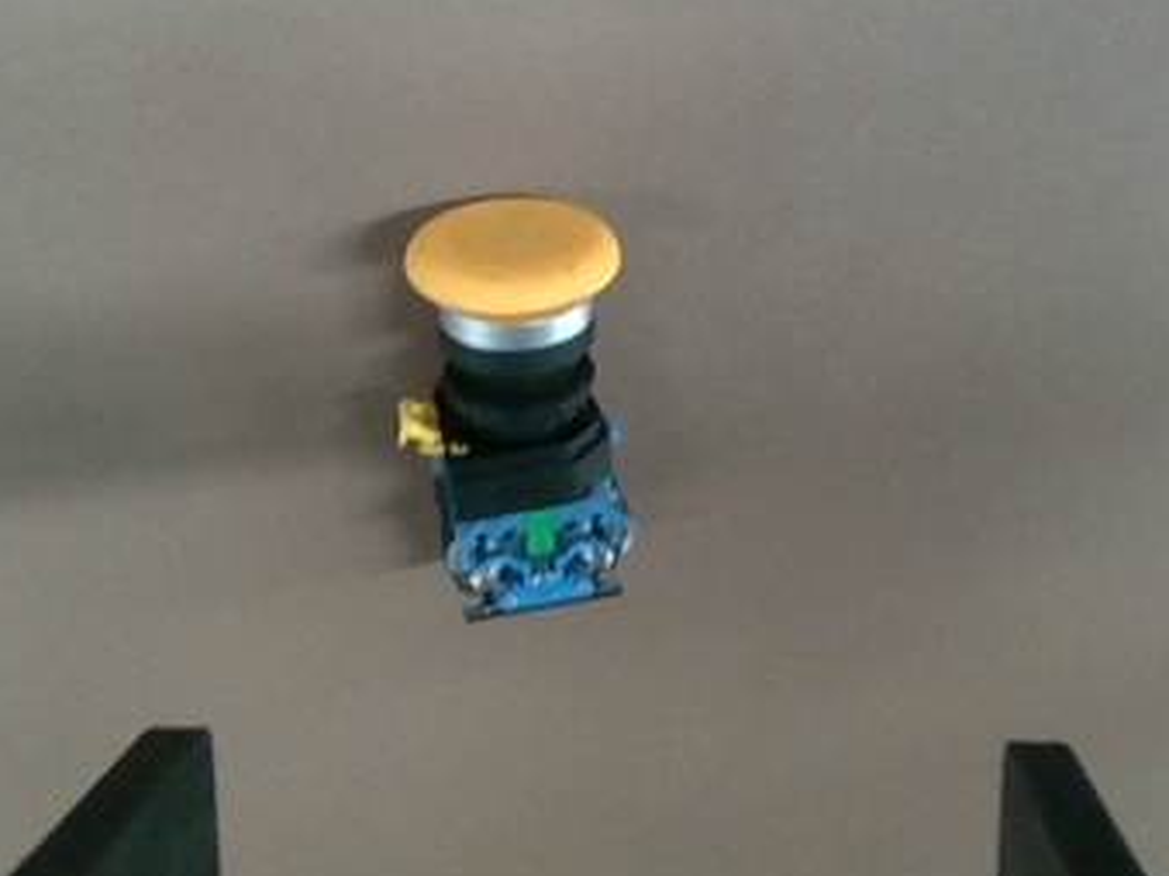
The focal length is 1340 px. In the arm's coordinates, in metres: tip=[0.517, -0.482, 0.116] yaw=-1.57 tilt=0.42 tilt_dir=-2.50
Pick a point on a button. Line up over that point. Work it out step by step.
Button: at (515, 401)
Spot straight below the gripper: (504, 447)
Offset right in the picture: about 0.002 m
Offset up in the picture: about 0.010 m
Picture right, in the arm's axes = (cos(yaw), sin(yaw)) = (cos(-1.57), sin(-1.57)) = (0.001, -1.000)
Picture up, in the arm's axes = (-sin(yaw), cos(yaw)) = (1.000, 0.001)
Move = offset right * picture right + offset up * picture up = 0.002 * (0.001, -1.000) + 0.010 * (1.000, 0.001) = (0.010, -0.002) m
Target = tip + move = (0.517, -0.482) + (0.010, -0.002) = (0.527, -0.484) m
Distance to move = sqrt(0.010^2 + (-0.002)^2) = 0.010 m
Lined up to begin with (within 0.02 m)? 0.010 < 0.02, so yes
